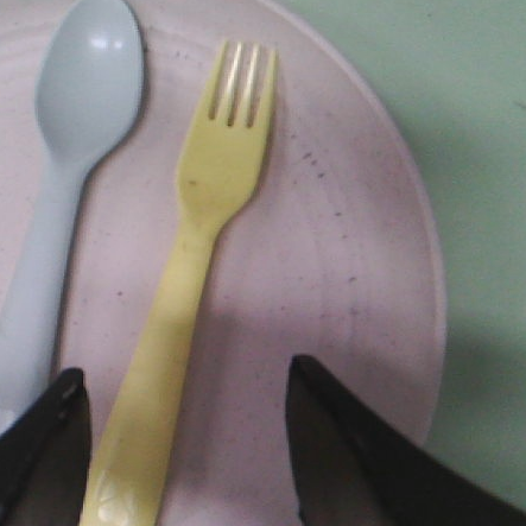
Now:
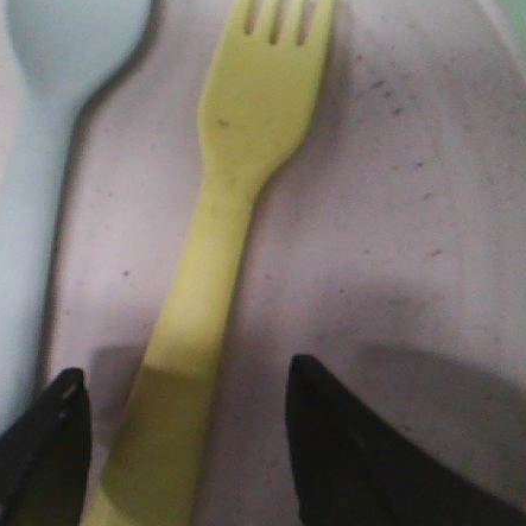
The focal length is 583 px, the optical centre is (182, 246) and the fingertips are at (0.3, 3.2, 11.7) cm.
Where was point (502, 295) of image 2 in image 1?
[397, 309]
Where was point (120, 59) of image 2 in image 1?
[118, 136]
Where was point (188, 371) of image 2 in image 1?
[165, 365]
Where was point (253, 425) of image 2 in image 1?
[216, 410]
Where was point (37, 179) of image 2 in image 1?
[55, 223]
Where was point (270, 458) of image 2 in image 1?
[229, 436]
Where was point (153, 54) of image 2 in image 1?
[143, 132]
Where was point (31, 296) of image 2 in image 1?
[48, 309]
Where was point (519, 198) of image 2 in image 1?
[404, 238]
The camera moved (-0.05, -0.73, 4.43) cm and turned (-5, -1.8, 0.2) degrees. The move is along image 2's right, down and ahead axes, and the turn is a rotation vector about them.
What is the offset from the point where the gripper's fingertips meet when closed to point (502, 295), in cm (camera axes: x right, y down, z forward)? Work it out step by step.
In image 1: (397, 309)
Lens distortion: small
Without the rotation = (397, 309) rotated by (5, 1.8, -0.2) degrees = (417, 258)
Parallax in x = 417 - 502 = -85 px
Pixels from centre = 417 - 182 = 235 px
Depth = (focal length * move right - pixels from centre * move ahead) / parallax = (583 * (-0.05) - 235 * 4.43) / (-85) = (-29.15 - 1041.05) / (-85) = -1070.2 / (-85) = 12.6 cm
Right of the camera = (x - centre x) * depth / focal length = (502 - 182) * 12.6 / 583 = 6.9 cm
Down from the camera = (y - centre y) * depth / focal length = (295 - 246) * 12.6 / 583 = 1.1 cm
From the fingertips = (right, down, depth) - fingertips = (6.9, 1.1, 12.6) - (0.3, 3.2, 11.7) = (6.6, -2.1, 0.9) cm
Would the fingertips close on that exact spot? no
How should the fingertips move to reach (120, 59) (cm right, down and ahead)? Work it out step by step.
In image 1: (118, 136)
Lens distortion: small
Without the rotation = (118, 136) rotated by (5, 1.8, -0.2) degrees = (135, 83)
Parallax in y = 83 - 59 = 24 px
Pixels from centre = 83 - 246 = -163 px
Depth = (focal length * move down - pixels from centre * move ahead) / parallax = (583 * (-0.73) - (-163) * 4.43) / 24 = (-425.59 - (-722.09)) / 24 = 296.5 / 24 = 12.4 cm
Right of the camera = (x - centre x) * depth / focal length = (120 - 182) * 12.4 / 583 = -1.3 cm
Down from the camera = (y - centre y) * depth / focal length = (59 - 246) * 12.4 / 583 = -4.0 cm
From the fingertips = (right, down, depth) - fingertips = (-1.3, -4.0, 12.4) - (0.3, 3.2, 11.7) = (-1.6, -7.2, 0.7) cm
Would the fingertips close on that exact spot? no
